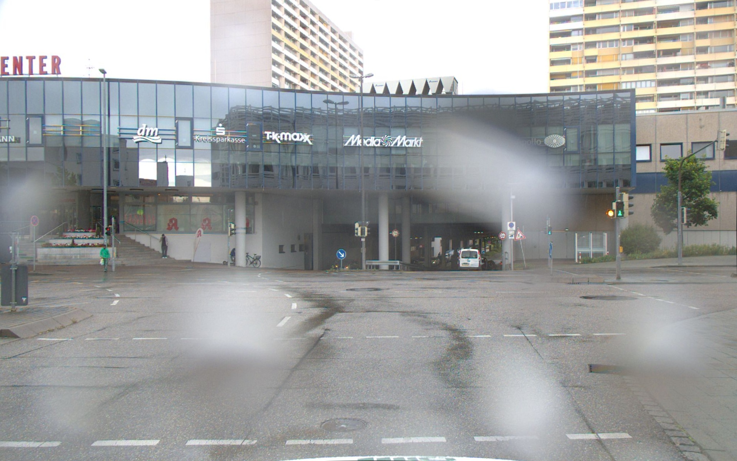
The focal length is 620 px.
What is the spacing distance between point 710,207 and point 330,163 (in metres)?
28.1

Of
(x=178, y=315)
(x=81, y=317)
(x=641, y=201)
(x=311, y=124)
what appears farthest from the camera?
(x=641, y=201)

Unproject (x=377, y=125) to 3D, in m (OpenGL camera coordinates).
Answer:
(0.23, 7.34, -46.99)

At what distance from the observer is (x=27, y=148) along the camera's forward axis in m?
41.2

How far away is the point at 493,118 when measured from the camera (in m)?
47.5

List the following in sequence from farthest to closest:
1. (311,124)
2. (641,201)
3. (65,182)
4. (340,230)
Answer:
(340,230) > (641,201) > (311,124) > (65,182)

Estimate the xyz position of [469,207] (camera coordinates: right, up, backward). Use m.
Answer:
(8.69, 1.71, -56.73)

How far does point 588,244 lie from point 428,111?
1862 cm

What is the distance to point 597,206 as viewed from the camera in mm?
53509

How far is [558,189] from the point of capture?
48719 millimetres

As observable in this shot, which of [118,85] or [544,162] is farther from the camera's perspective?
[544,162]

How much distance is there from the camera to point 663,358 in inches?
295

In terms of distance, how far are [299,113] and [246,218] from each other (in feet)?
28.2

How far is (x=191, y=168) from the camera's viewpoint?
4300 centimetres

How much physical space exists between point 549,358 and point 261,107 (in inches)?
1561

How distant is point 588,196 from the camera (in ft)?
176

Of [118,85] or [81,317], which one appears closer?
[81,317]

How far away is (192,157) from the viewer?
42987 millimetres

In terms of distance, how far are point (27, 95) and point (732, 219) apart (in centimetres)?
5383

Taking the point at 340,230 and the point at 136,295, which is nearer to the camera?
the point at 136,295

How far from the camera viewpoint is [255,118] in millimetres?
44338

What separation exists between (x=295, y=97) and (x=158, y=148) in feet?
33.5

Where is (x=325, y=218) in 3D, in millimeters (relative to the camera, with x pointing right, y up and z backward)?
(-4811, 807, -60661)
